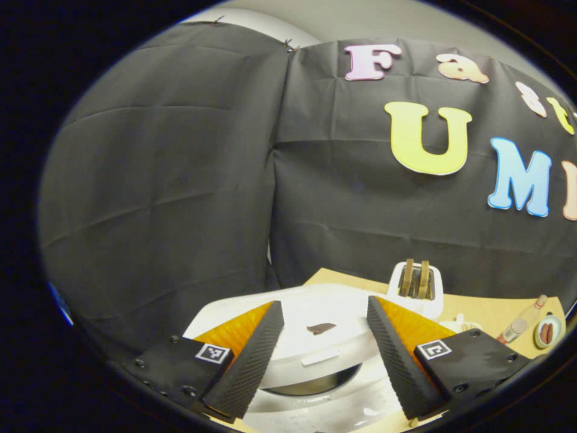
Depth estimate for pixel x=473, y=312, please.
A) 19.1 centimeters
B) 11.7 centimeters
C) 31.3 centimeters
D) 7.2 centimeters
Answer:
C) 31.3 centimeters
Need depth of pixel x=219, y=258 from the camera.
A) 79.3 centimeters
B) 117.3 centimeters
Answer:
A) 79.3 centimeters
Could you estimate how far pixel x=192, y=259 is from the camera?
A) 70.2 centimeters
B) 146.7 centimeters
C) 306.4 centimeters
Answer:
A) 70.2 centimeters
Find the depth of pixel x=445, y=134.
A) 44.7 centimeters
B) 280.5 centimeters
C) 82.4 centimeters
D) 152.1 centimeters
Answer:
A) 44.7 centimeters
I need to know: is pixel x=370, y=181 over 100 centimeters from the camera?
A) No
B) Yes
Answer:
A) No
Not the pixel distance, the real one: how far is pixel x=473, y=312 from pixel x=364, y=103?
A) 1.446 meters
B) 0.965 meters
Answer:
B) 0.965 meters
